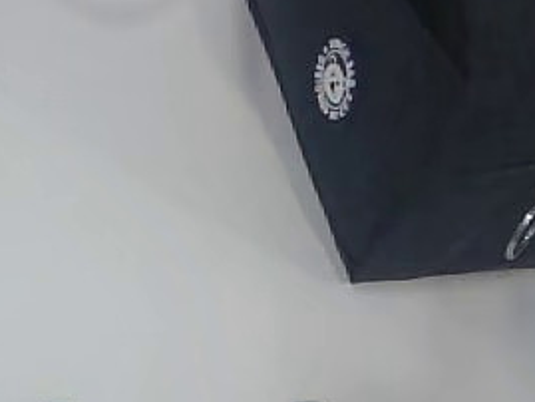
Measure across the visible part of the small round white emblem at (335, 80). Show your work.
True size ≈ 3.4 cm
Endpoints: (335, 38), (335, 122)
Apparent size = 122 - 38 = 84 px
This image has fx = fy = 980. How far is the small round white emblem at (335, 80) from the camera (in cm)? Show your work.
Depth = focal length · true size / apparent size = 980 · 3.4 / 84 = 39.7 cm
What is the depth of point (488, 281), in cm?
42.5
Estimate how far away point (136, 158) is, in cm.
45.7
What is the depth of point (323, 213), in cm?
44.4
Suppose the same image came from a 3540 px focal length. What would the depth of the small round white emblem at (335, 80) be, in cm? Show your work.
Depth = focal length · true size / apparent size = 3540 · 3.4 / 84 = 143.3 cm
